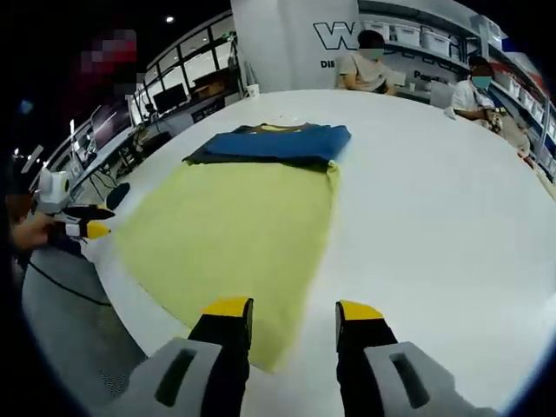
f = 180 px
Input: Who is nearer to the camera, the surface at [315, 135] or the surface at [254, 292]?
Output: surface at [254, 292]
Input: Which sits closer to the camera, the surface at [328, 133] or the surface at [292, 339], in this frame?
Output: surface at [292, 339]
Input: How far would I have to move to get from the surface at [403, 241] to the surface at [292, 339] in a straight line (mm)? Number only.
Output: 144
